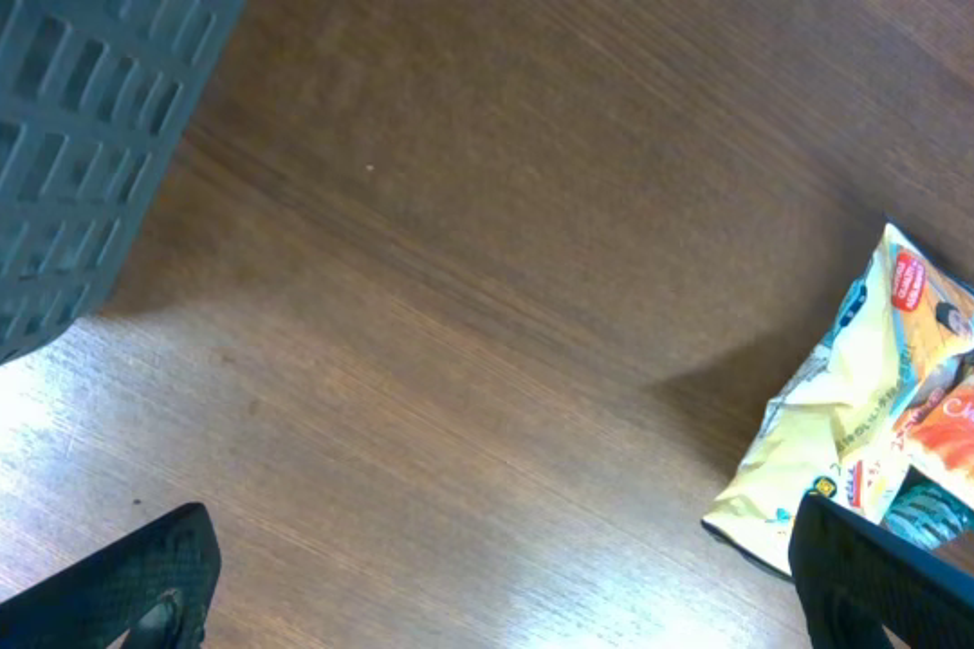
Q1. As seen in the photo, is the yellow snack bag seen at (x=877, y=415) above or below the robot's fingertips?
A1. Above.

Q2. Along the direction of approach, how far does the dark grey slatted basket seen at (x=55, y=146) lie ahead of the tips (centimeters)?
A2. 14.6

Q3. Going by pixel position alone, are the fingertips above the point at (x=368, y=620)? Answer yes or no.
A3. Yes.

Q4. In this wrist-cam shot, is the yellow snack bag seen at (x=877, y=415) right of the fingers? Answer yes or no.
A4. Yes.

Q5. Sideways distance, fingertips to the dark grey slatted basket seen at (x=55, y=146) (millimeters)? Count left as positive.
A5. +164

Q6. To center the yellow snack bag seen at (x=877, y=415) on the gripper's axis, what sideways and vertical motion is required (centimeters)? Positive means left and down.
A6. [-20.1, +11.0]

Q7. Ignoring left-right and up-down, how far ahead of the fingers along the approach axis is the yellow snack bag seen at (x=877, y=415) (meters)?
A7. 0.192

